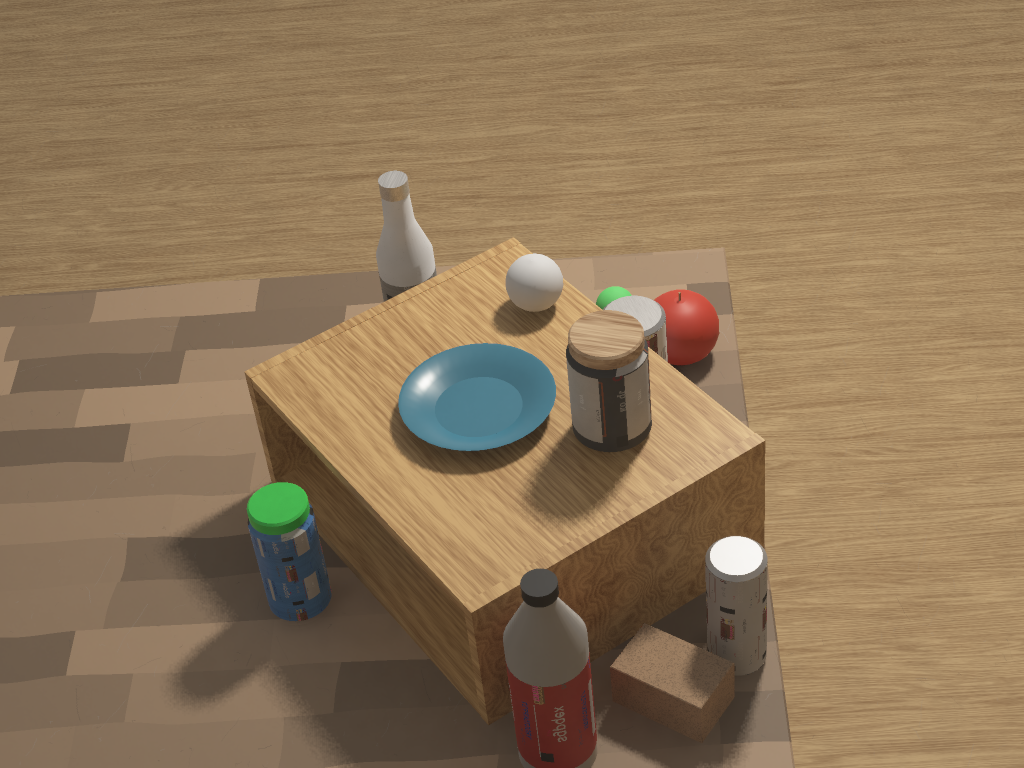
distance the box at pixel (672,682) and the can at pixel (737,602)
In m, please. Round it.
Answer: 0.1
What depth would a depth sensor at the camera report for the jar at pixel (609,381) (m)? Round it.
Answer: 1.6
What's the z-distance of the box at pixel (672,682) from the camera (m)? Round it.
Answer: 1.6
